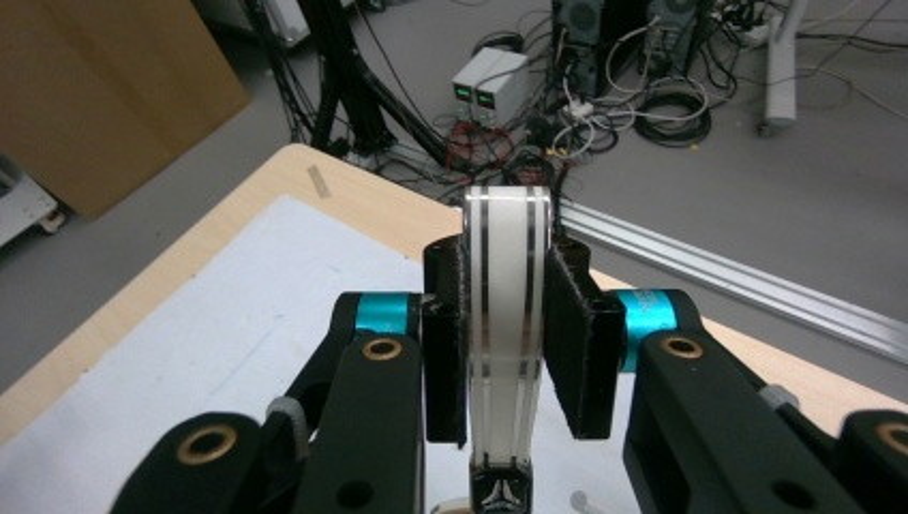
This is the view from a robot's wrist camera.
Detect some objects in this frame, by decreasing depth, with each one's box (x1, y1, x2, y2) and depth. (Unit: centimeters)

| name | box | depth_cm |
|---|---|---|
| brown cardboard box | [0, 0, 248, 216] | 145.9 |
| black speaker | [642, 0, 715, 77] | 142.7 |
| aluminum profile rail | [561, 201, 908, 364] | 93.9 |
| white paper sheet | [0, 197, 638, 514] | 43.7 |

